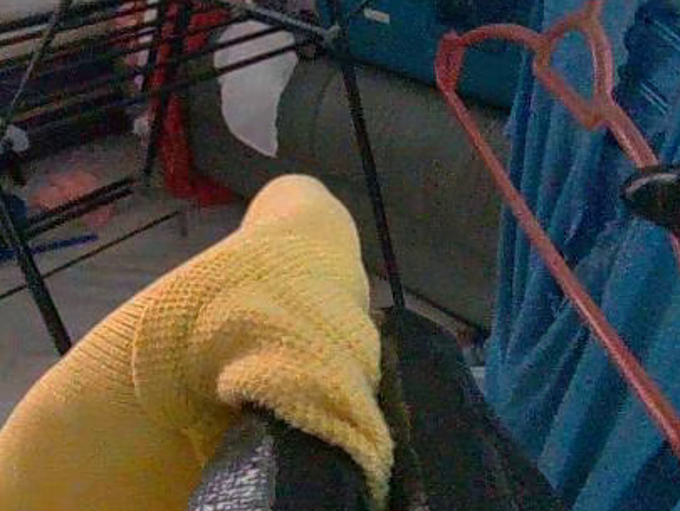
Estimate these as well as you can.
Give the depth of the spot at (467, 387) relative to the camera. Report lengths in cm. Tell me briefly.
Answer: It's roughly 7.3 centimeters from the lens.
Estimate how far from the lens the spot at (237, 263) is. Report lengths in cm. Tell me briefly.
Answer: That's 7.7 centimeters.
How far back is the spot at (524, 284) relative to the spot at (340, 446), as seen by the camera in cm? Tell me briefly.
Answer: That's about 62.4 centimeters.
The spot at (467, 387) to the spot at (420, 380), how far in cm? Tell me briefly.
Answer: Roughly 0.6 centimeters in a straight line.
Depth to the spot at (371, 355), please. Report lengths in cm. Tell me briefly.
Answer: Around 7.2 centimeters.
